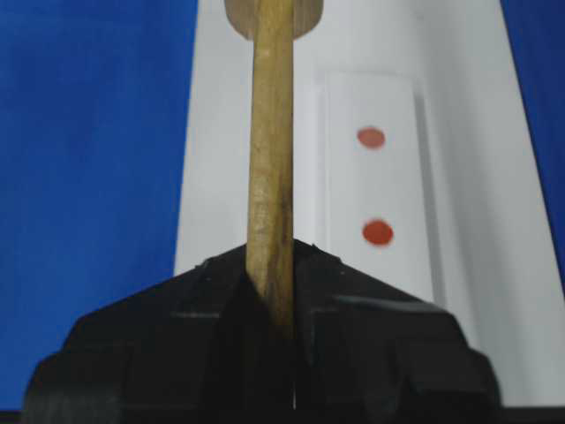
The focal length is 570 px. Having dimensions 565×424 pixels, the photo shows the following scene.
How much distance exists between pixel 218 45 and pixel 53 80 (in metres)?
0.11

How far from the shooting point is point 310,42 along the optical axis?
0.38m

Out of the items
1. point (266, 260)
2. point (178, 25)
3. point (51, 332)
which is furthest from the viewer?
point (178, 25)

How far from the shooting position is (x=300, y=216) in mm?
328

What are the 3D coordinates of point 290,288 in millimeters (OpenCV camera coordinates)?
(2, 14, 118)

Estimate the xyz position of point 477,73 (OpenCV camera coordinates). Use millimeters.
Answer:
(131, -97, 379)

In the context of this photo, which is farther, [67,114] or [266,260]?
[67,114]

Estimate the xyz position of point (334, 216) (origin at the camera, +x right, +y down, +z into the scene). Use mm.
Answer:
(30, -2, 316)

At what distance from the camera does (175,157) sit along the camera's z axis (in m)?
0.34

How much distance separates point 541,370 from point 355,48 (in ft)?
0.74

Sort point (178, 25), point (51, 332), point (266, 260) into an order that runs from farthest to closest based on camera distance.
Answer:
point (178, 25), point (51, 332), point (266, 260)

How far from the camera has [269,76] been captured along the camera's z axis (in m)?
0.13

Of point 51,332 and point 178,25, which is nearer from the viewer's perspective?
point 51,332

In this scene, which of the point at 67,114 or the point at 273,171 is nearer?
the point at 273,171

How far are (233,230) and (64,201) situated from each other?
0.320 ft

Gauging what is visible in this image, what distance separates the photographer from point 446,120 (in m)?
0.36

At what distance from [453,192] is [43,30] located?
28.2 centimetres

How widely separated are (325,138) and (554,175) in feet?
0.47

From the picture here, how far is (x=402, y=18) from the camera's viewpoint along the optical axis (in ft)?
1.29

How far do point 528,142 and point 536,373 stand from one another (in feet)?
0.47

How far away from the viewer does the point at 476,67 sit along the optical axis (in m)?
0.38

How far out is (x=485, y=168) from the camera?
35.0 cm

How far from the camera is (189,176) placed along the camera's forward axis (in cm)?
33.4
